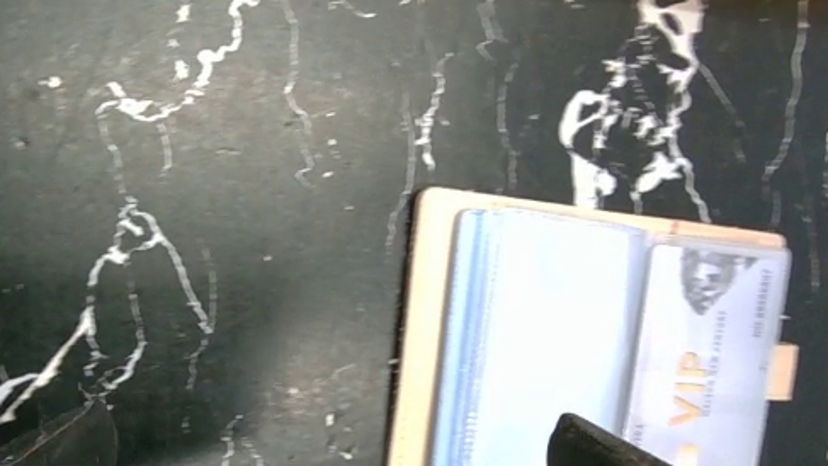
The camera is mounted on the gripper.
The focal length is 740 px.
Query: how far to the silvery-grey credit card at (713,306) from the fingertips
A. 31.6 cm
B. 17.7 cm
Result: B
